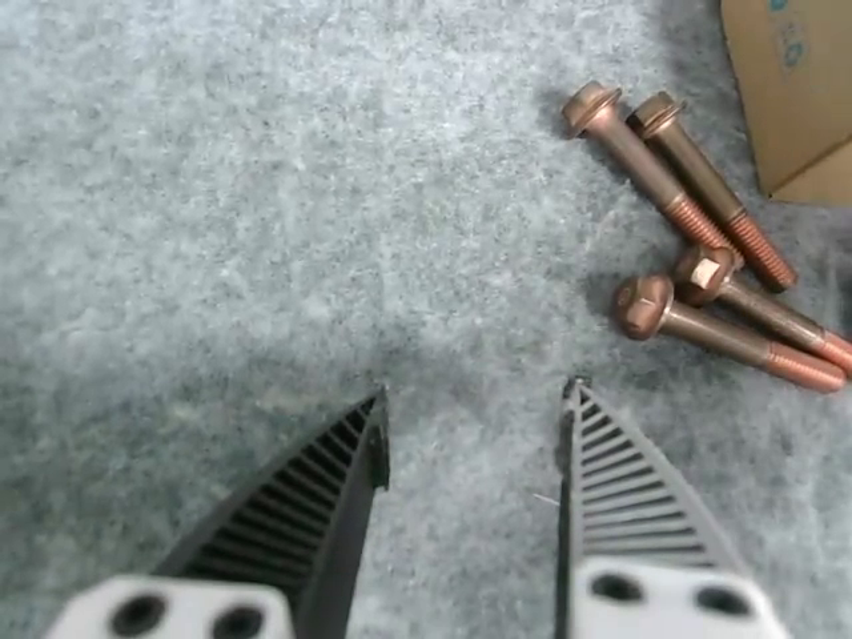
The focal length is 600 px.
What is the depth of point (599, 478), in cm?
10.0
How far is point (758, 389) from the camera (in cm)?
18.0
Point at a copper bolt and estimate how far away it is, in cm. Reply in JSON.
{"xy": [706, 278], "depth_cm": 17.6}
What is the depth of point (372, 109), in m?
0.189
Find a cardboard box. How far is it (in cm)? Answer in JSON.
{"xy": [788, 45], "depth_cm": 19.7}
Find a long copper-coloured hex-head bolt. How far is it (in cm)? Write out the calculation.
Position in the image: (652, 120)
Opposite edges: (644, 101), (796, 280)
Apparent size = √((796 - 644)² + (280 - 101)²) = 235 px
Real size ≈ 7.4 cm
Distance from the camera = focal length × real size / apparent size = 600 × 7.4 / 235 = 18.9 cm
